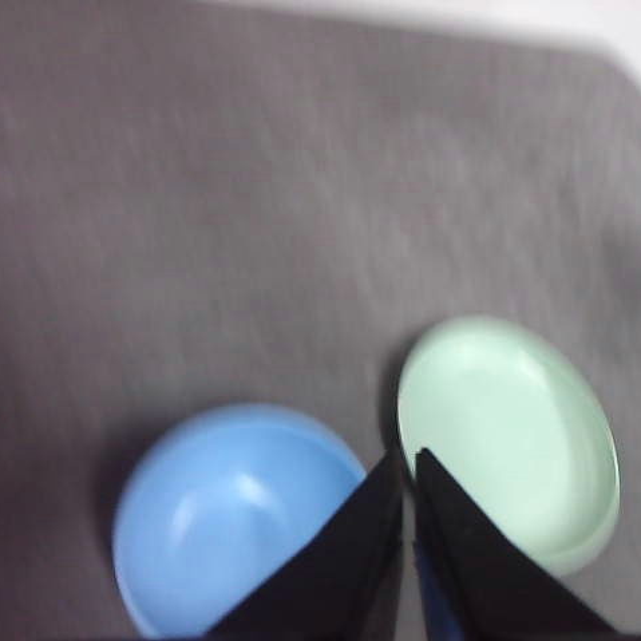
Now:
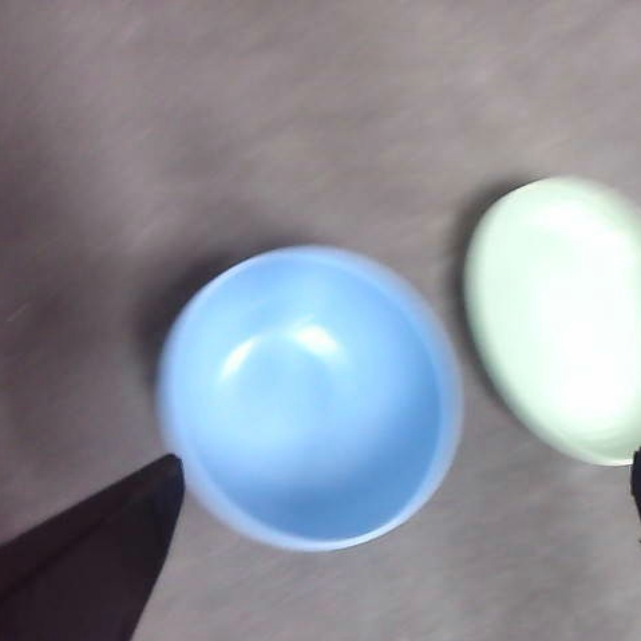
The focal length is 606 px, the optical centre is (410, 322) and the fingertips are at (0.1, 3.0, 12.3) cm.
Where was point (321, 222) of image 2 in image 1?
[259, 384]
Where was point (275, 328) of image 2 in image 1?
[216, 489]
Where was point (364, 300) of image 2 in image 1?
[296, 451]
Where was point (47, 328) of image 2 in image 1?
[16, 506]
